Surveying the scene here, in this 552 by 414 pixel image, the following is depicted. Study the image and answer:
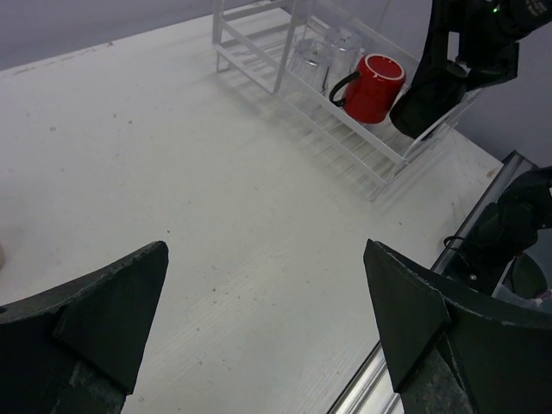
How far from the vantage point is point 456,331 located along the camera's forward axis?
0.081 m

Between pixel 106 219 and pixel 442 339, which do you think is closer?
pixel 442 339

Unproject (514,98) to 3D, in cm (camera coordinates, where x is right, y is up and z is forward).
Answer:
(46.4, 22.1, 66.2)

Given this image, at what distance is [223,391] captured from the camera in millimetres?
358

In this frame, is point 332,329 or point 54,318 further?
point 332,329

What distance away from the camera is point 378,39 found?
0.660 meters

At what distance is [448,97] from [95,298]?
20.98 inches

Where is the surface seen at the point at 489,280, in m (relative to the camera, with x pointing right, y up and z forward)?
(0.314, -0.107, 0.502)

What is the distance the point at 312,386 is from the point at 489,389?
0.352 meters

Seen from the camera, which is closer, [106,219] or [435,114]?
[106,219]

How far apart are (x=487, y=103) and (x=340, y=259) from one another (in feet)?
1.650

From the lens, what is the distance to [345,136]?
63.0cm

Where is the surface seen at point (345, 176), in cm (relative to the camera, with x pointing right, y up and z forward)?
(10.9, 5.7, 57.4)

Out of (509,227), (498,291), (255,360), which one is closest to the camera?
(255,360)

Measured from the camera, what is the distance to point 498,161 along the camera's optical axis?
2.286 feet

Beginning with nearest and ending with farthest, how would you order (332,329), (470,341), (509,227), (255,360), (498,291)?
(470,341) < (255,360) < (332,329) < (509,227) < (498,291)

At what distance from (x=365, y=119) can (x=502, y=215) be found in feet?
0.865

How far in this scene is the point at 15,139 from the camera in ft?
1.557

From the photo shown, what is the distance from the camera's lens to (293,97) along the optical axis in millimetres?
662

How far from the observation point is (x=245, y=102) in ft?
2.048

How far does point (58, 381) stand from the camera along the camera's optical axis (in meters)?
0.078

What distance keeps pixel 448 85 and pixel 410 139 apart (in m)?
0.195
